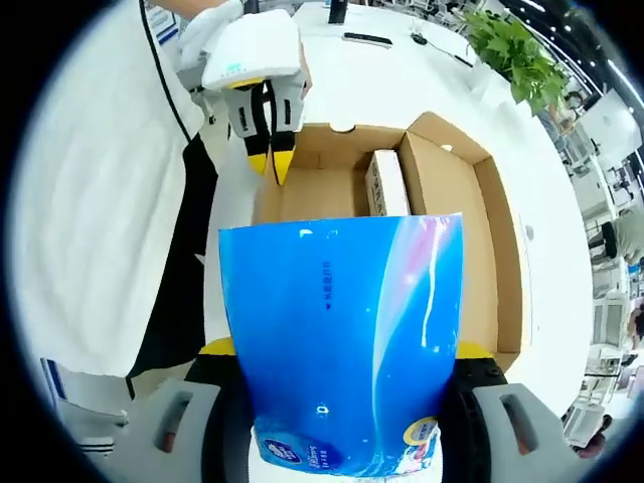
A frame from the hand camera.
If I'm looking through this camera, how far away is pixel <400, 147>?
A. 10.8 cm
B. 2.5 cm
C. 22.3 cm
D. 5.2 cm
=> C
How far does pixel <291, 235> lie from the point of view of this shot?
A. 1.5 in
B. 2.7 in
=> B
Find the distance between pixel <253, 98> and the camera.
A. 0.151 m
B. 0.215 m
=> A
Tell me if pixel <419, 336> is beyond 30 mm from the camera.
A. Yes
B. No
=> A
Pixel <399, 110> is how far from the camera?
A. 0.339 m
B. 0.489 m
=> A
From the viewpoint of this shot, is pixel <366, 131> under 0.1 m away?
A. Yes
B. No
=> B
